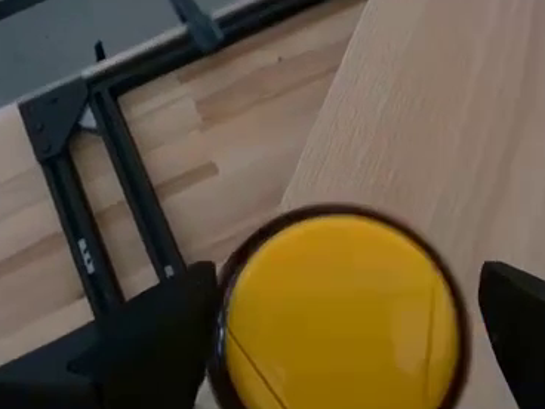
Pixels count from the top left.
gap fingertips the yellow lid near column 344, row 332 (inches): 0.7
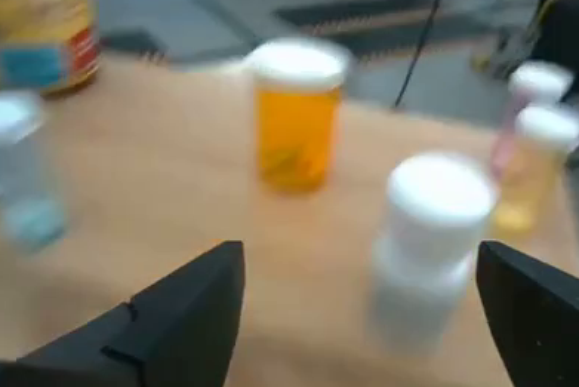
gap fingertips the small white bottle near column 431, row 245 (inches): 2.0
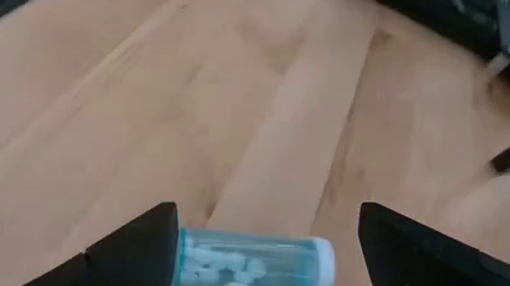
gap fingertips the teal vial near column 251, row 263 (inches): 2.3
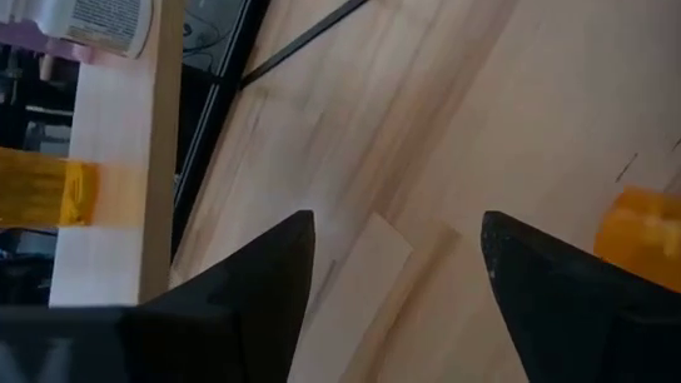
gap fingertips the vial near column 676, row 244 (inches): 3.9
